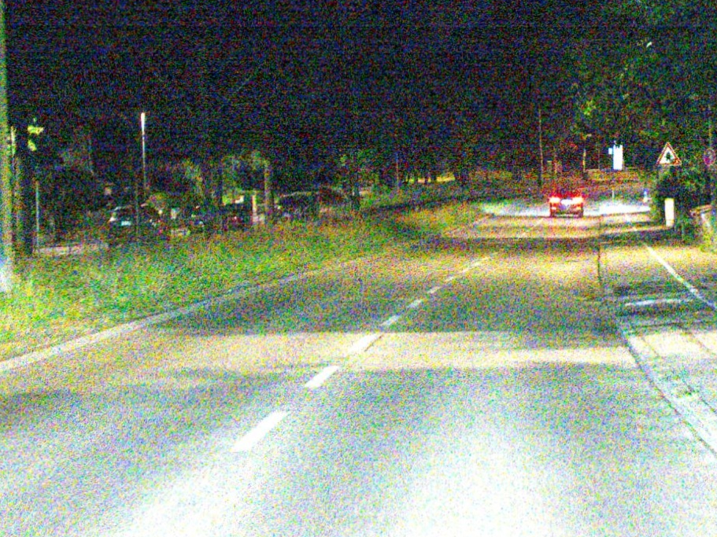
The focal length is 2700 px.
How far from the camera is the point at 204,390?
2166 cm

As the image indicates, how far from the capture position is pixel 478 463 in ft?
51.4

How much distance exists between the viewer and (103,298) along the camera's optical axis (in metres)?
34.2

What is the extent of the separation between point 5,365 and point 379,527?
12224 millimetres

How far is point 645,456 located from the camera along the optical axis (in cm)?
1620

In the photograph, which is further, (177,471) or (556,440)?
(556,440)

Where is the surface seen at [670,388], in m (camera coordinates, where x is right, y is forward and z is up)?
(2.55, 22.04, -0.98)

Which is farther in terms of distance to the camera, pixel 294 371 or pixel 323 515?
pixel 294 371

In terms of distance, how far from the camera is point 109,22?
256ft

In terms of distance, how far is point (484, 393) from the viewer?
2139cm

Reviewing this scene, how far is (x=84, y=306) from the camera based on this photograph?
32472mm

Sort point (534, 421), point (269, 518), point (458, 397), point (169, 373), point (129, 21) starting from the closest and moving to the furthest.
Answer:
point (269, 518) → point (534, 421) → point (458, 397) → point (169, 373) → point (129, 21)

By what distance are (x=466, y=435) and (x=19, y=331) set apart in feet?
38.7

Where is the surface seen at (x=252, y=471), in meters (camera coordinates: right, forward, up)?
(-0.60, 15.31, -1.14)

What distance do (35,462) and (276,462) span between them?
1405 mm

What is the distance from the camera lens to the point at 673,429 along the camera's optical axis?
18036 millimetres

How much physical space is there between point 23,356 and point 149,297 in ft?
37.7

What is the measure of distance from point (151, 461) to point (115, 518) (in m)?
2.93

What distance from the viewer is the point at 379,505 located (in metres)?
13.5

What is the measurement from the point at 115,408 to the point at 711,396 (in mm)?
4355

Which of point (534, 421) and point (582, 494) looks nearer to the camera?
point (582, 494)

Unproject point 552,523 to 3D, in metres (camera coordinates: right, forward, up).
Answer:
(0.91, 12.71, -1.20)

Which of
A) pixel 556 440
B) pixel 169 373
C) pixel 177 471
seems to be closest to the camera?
pixel 177 471
